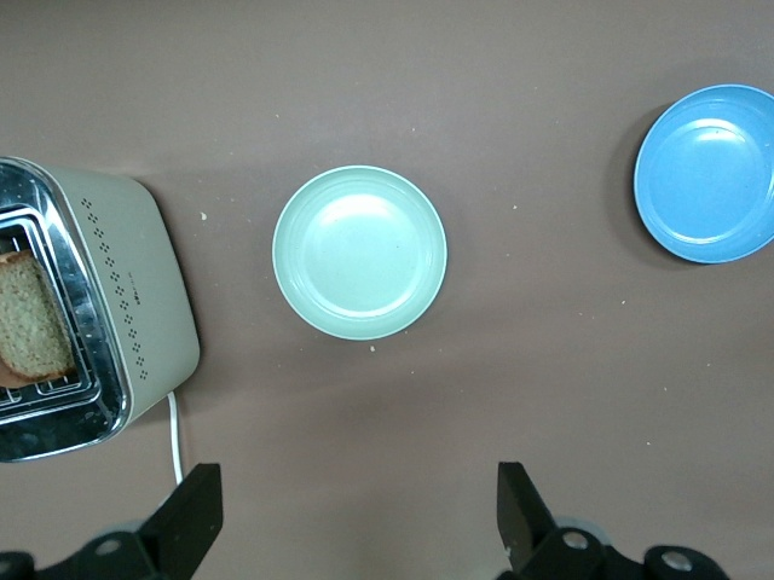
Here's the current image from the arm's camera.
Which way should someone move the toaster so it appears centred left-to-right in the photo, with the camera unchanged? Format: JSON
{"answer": "right"}

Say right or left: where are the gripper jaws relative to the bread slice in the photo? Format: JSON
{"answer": "right"}

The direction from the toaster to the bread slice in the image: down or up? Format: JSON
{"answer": "down"}

